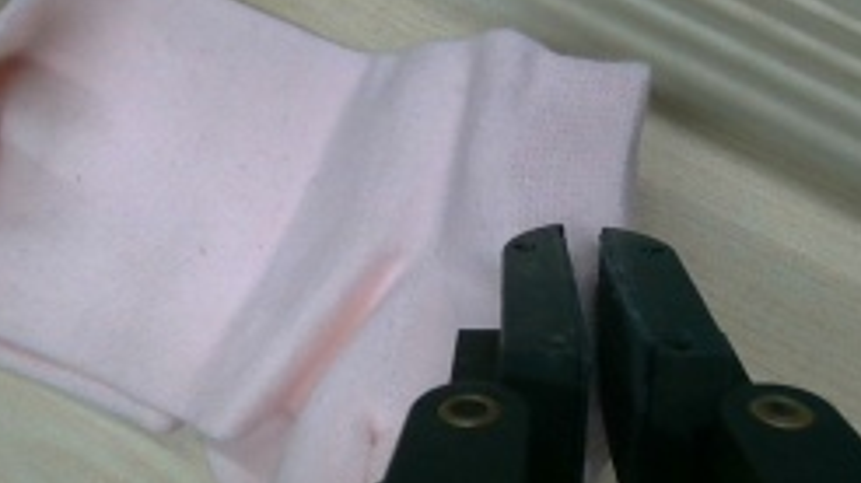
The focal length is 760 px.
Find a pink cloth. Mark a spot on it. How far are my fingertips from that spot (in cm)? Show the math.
Where the fingertips would meet: pixel (577, 288), depth ≈ 11.2 cm
Pink cloth: pixel (190, 222), depth ≈ 15.2 cm
Ahead = object depth - fingertip depth = 15.2 - 11.2 = 4.0 cm
Right of the fingertips ≈ -7.4 cm
Down from the fingertips ≈ -1.1 cm
Distance = sqrt(ahead^2 + right^2 + down^2) = sqrt(4.0^2 + (-7.4)^2 + (-1.1)^2) = 8.5 cm
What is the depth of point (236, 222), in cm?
15.1
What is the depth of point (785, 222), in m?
0.147
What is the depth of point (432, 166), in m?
0.138
